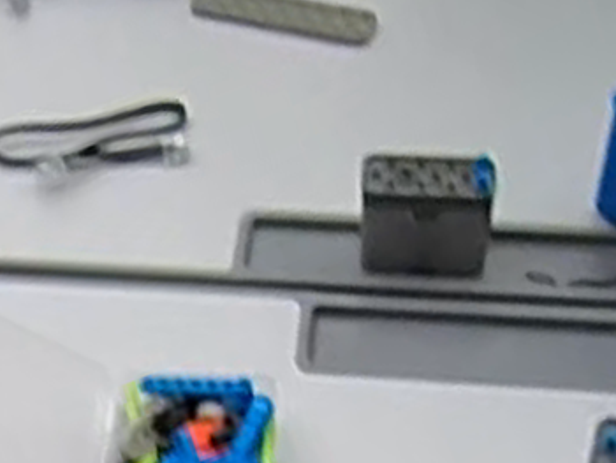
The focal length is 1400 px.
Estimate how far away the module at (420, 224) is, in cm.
61.2
